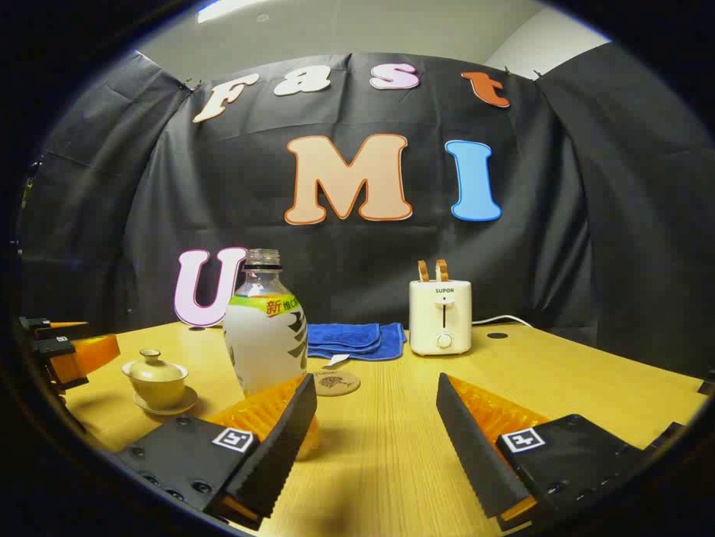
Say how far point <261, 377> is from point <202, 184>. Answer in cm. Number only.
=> 83.2
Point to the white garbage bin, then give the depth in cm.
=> no white garbage bin in view
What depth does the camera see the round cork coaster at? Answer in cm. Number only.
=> 33.7
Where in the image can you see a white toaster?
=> <440, 315>
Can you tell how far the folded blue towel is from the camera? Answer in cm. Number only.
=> 52.0
